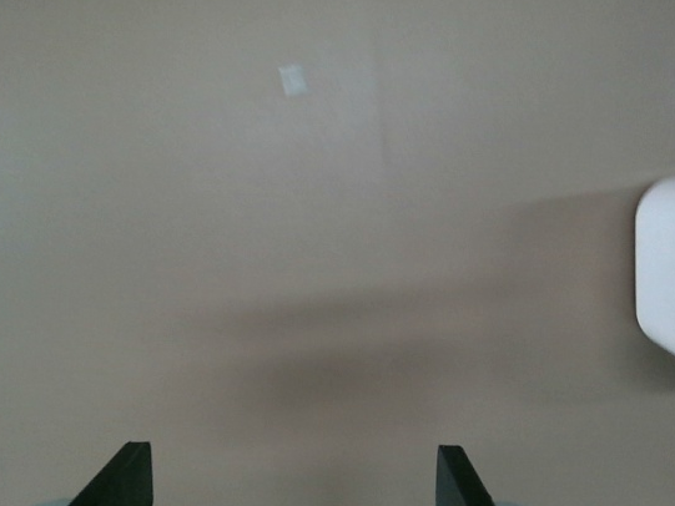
[INFO] point x=457, y=121 distance from viewpoint: 531 mm
[INFO] depth to point x=53, y=26: 516 mm
[INFO] point x=351, y=344 depth: 575 mm
[INFO] point x=290, y=330 depth from viewpoint: 573 mm
